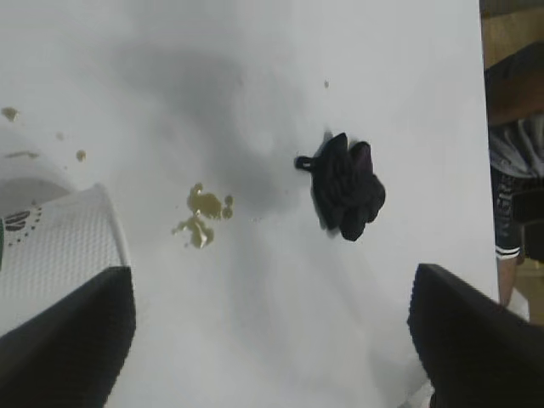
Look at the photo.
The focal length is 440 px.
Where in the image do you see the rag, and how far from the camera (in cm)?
column 347, row 186, 48.2 cm
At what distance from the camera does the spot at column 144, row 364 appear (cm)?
36.8
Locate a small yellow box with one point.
Small yellow box not found.
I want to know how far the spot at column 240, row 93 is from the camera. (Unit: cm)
41.9
